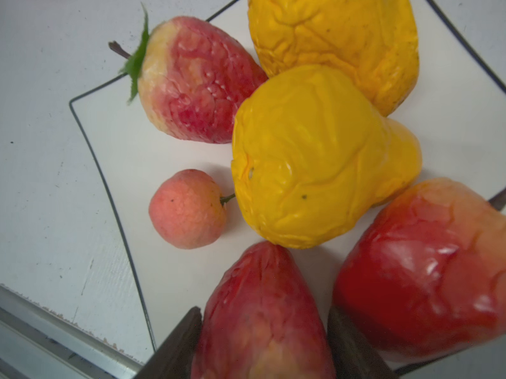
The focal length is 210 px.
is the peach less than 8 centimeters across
yes
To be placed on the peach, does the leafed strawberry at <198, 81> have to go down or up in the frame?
down
